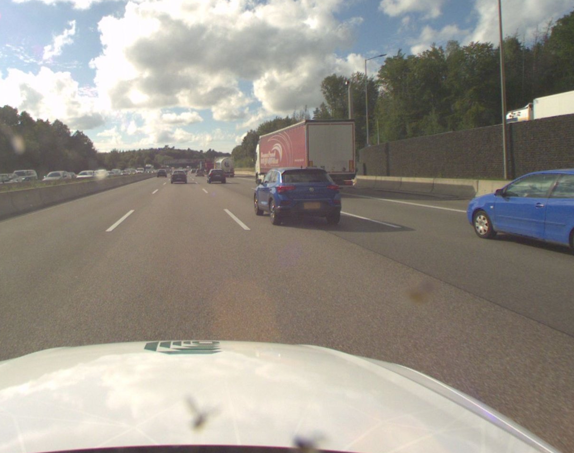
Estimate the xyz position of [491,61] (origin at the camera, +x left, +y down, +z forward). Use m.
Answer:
(-31.79, -26.79, 82.02)

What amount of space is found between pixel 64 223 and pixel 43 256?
524cm

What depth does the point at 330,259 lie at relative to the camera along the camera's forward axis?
8063 millimetres

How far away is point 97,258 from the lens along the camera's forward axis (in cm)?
761

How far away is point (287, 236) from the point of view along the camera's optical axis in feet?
34.5

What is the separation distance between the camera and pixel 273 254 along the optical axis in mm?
8328

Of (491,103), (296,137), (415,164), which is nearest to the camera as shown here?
(296,137)

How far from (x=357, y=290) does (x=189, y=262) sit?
9.19ft

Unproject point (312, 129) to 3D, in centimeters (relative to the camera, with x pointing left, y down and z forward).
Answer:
(-105, -468, 2305)

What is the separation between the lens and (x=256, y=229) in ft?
38.0

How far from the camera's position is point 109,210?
16.2 metres

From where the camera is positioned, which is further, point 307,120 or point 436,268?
point 307,120

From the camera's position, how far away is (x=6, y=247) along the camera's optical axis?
8.29 m

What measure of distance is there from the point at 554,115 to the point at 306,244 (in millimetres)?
24324

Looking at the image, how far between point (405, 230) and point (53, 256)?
795 cm

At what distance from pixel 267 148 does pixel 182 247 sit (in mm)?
26231

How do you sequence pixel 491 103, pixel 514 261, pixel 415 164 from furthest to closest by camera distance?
pixel 491 103
pixel 415 164
pixel 514 261

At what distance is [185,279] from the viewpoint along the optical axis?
6.40 metres

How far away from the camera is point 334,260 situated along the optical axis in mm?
7967

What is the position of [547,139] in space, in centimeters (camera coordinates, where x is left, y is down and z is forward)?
(-1138, -408, 2415)

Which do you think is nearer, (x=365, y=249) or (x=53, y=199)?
(x=365, y=249)

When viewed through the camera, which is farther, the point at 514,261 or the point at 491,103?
the point at 491,103

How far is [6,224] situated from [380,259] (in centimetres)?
1013
